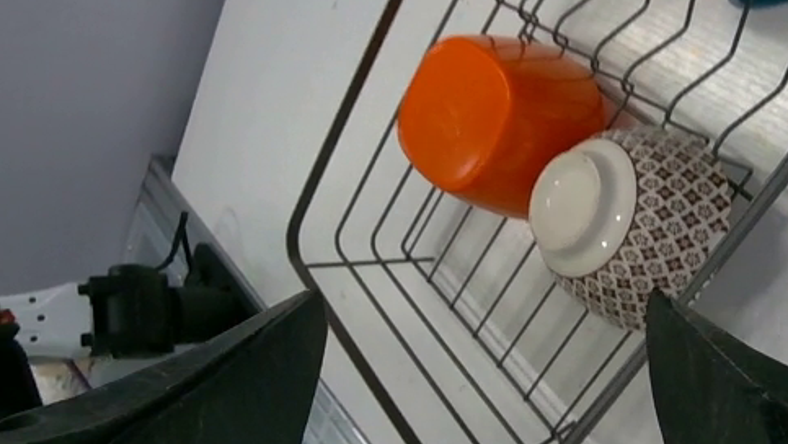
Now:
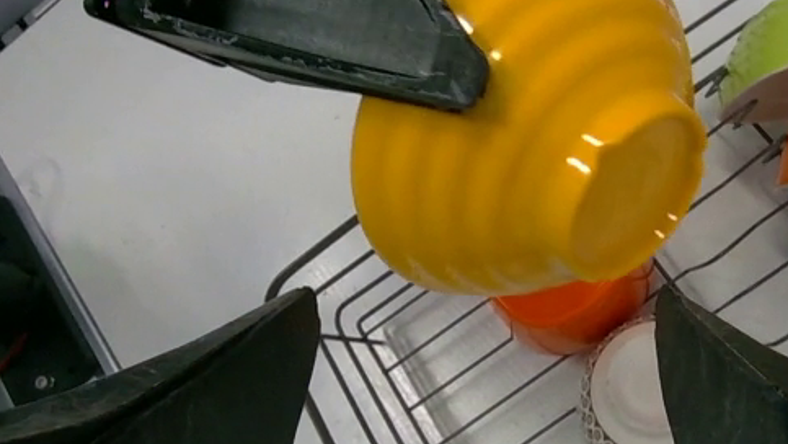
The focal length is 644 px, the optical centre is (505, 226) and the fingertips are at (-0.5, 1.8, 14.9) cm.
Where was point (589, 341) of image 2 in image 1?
[529, 183]
